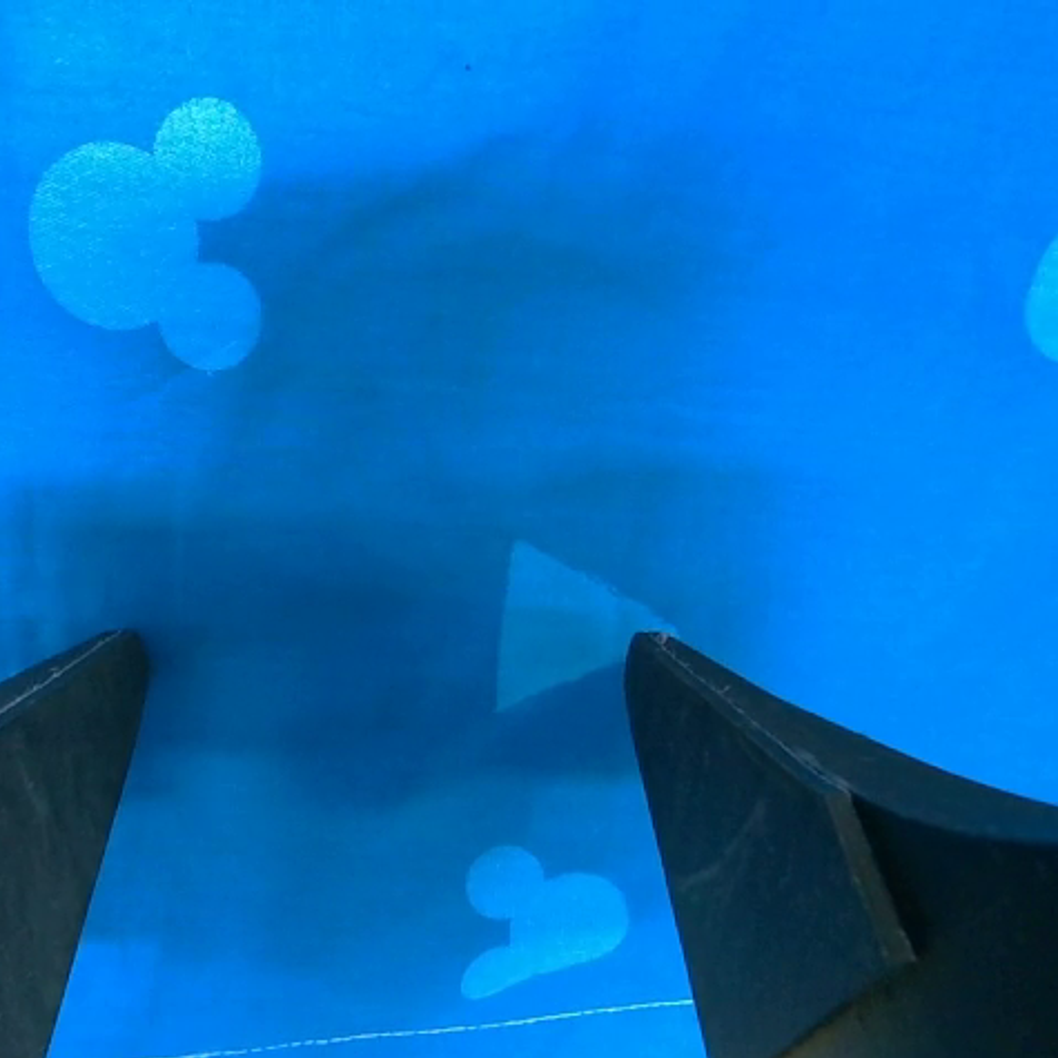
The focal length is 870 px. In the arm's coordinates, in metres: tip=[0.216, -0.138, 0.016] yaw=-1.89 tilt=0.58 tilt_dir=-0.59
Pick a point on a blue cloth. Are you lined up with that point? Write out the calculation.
Blue cloth: at (388, 357)
Where the gripper would land: (384, 647)
Error right in the picture ≈ 0.001 m
Error up in the picture ≈ 0.049 m
Picture right, in the arm's axes = (cos(yaw), sin(yaw)) = (cos(-1.89), sin(-1.89)) = (-0.314, -0.949)
Picture up, in the arm's axes = (-sin(yaw), cos(yaw)) = (0.949, -0.314)
Move = error right × picture right + error up × picture up = 0.001 × (-0.314, -0.949) + 0.049 × (0.949, -0.314) = (0.046, -0.016) m
Goal = tip + move = (0.216, -0.138) + (0.046, -0.016) = (0.262, -0.154) m
Distance to move = √(0.046² + (-0.016)²) = 0.049 m
Lined up (within 0.02 m)? 0.049 ≥ 0.02, so no
